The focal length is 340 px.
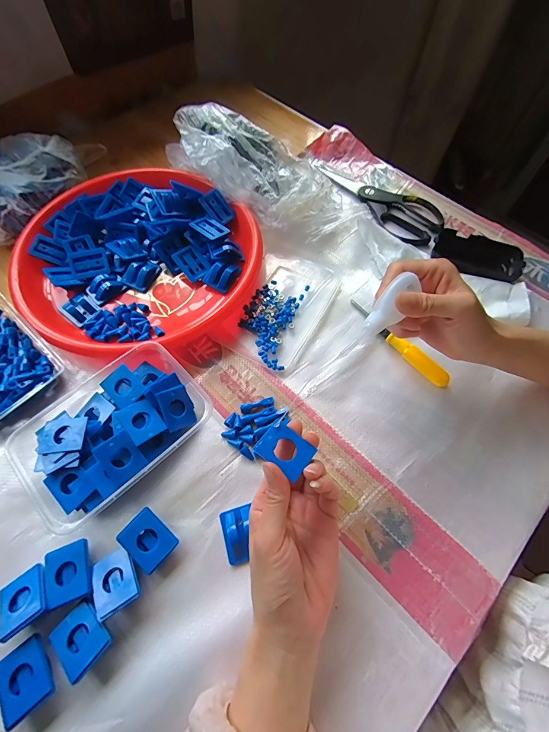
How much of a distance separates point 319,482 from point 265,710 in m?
0.143

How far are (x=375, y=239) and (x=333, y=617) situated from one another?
42.7 centimetres

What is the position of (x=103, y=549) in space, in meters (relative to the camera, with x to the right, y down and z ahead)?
(-0.152, 0.163, 0.307)

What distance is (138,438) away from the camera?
1.053 feet

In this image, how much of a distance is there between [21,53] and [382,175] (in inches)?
22.99

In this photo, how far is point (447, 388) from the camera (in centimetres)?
37.2

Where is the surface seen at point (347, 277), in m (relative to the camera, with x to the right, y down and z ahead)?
(0.096, -0.118, 0.438)

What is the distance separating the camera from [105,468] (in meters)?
0.308

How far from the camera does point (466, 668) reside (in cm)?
32.0

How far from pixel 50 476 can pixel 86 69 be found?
2.132ft

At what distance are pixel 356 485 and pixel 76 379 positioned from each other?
0.330m

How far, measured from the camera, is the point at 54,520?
29.4 cm

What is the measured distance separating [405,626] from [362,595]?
0.130 feet

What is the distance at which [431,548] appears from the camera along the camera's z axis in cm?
30.5

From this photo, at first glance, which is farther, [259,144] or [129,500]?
[259,144]

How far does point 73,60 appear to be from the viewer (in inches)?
20.99

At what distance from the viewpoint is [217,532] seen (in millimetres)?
315

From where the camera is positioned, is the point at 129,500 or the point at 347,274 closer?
the point at 129,500

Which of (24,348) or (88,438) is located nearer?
(88,438)

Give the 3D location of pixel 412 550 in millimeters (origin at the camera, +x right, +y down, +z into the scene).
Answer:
(124, 166, 304)

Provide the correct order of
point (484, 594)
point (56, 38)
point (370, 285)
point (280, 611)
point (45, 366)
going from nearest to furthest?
point (280, 611)
point (484, 594)
point (45, 366)
point (370, 285)
point (56, 38)

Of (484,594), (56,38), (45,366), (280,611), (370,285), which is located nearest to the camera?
(280,611)

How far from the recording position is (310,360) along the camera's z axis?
15.45 inches
